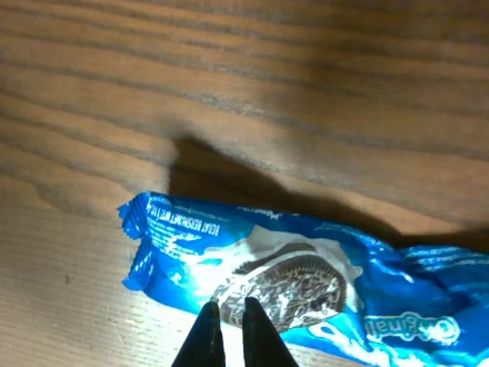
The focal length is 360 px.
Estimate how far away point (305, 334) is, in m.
0.132
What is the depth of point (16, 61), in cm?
15.1
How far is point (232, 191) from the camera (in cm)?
15.1
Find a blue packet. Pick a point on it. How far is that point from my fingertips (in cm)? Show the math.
Where the fingertips would meet: at (220, 331), depth: about 9.5 cm
Blue packet: at (452, 316), depth: about 12.1 cm
Forward = object depth - fingertip depth = 12.1 - 9.5 = 2.6 cm
Right of the fingertips: about 7.8 cm
Down from the fingertips: about 0.5 cm
Distance = sqrt(forward^2 + right^2 + down^2) = sqrt(2.6^2 + 7.8^2 + 0.5^2) = 8.2 cm
